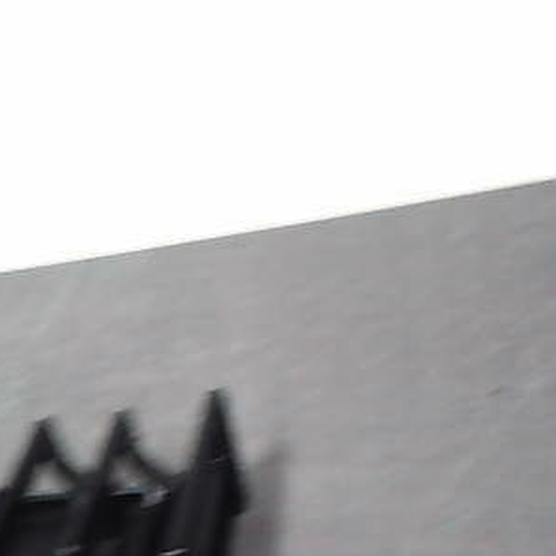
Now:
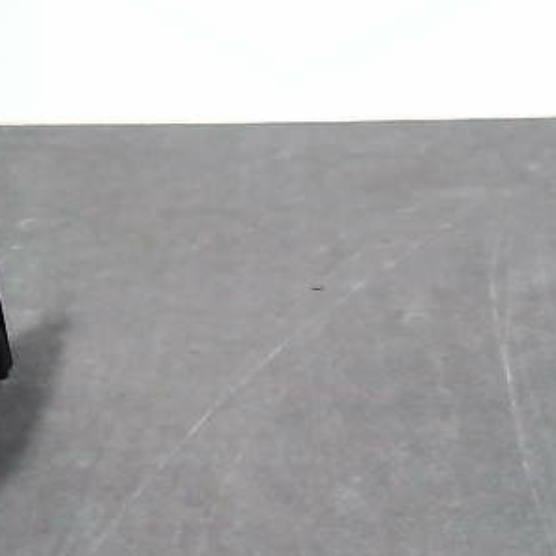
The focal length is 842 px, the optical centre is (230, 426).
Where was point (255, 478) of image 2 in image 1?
out of view
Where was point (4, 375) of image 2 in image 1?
[243, 509]
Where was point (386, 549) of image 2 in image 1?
out of view
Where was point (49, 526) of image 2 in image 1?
out of view
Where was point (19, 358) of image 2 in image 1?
[253, 491]
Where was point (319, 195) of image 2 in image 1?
[490, 282]
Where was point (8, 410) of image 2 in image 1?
[252, 544]
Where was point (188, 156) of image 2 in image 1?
[364, 251]
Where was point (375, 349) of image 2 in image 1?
out of view
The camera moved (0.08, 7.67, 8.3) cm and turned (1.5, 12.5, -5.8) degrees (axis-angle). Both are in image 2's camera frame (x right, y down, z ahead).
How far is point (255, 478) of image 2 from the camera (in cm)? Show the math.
In image 1: out of view, so can't triangulate
Depth by eye: about 32.0 cm
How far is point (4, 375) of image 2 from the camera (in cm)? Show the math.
In image 1: (243, 509)
Lens distortion: small
With the camera's turn undone = (243, 509) rotated by (-1.5, -12.5, 5.8) degrees = (47, 525)
Disparity in y = 525 - 375 = 150 px
Pixels from centre = 525 - 426 = 99 px
Depth = (focal length * move down - pixels from centre * move ahead) / disparity = (842 * 7.67 - 99 * 8.3) / 150 = (6458.14 - 821.7) / 150 = 5636.44 / 150 = 37.6 cm
